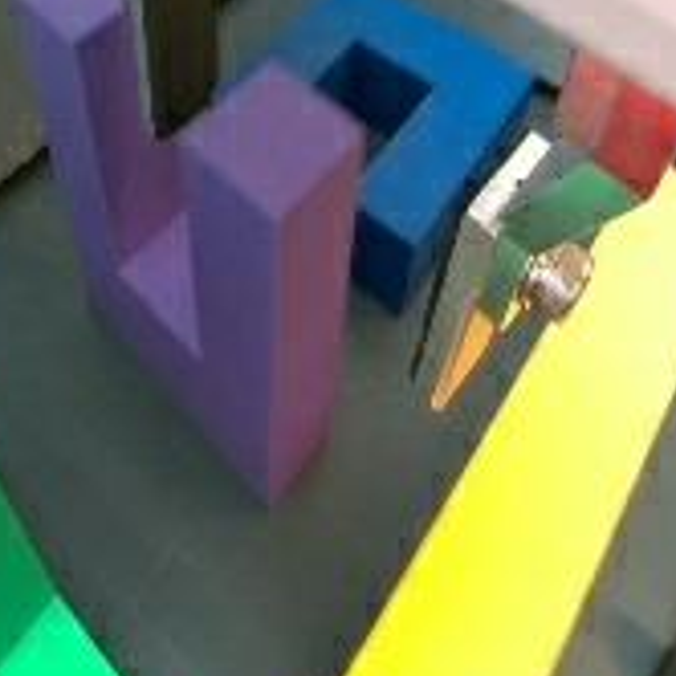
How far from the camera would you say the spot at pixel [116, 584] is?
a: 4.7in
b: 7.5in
b: 7.5in
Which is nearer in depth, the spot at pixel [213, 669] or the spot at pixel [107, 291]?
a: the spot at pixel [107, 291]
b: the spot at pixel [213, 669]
b: the spot at pixel [213, 669]
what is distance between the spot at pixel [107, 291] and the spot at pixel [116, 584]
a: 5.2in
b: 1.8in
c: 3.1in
c: 3.1in
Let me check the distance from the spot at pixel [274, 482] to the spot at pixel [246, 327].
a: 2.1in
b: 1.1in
a: 2.1in
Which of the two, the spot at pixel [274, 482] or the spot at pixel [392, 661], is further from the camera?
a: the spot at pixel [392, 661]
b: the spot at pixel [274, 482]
b: the spot at pixel [274, 482]
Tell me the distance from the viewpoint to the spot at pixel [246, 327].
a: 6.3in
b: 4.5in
a: 6.3in
